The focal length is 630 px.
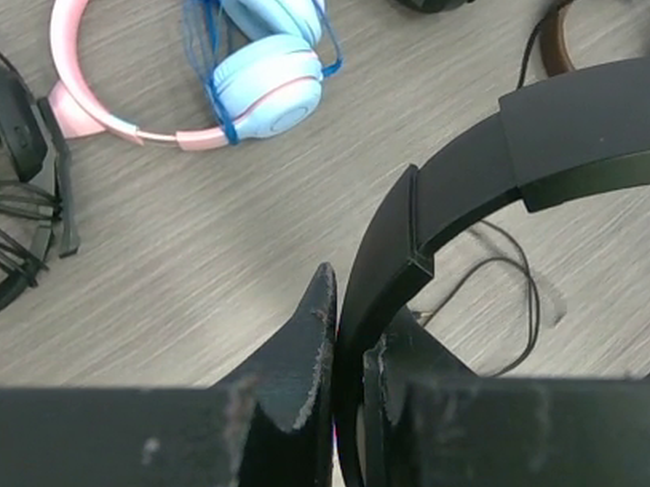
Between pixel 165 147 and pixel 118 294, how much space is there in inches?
4.64

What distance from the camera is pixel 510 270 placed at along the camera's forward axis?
0.548m

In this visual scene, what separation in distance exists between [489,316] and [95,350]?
316 millimetres

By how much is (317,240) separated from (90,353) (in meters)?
0.188

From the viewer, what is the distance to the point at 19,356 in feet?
1.520

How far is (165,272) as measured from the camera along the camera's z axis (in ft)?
1.605

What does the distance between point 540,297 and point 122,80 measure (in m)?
0.397

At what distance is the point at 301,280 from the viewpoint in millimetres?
510

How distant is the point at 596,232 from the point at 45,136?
1.541 feet

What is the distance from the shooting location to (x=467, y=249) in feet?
1.778

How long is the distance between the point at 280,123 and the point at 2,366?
261mm

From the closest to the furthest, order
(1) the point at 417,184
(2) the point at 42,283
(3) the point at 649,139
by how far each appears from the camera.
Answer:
(3) the point at 649,139 < (1) the point at 417,184 < (2) the point at 42,283

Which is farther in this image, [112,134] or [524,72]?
[524,72]

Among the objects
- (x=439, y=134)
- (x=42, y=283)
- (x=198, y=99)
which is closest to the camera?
(x=42, y=283)

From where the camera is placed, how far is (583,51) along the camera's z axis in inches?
23.20

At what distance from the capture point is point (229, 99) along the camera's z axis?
0.452m

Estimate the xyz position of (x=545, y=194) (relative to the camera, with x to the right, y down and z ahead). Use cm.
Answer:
(2.8, -0.6, 7.7)

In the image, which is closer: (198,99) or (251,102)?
(251,102)

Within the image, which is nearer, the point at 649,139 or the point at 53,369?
the point at 649,139

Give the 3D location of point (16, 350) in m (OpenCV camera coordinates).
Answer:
(-0.217, 0.075, 0.463)

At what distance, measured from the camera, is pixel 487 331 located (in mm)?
537

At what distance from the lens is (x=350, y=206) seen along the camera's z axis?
52.5cm

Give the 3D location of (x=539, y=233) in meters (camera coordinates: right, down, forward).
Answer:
(0.194, -0.009, 0.558)
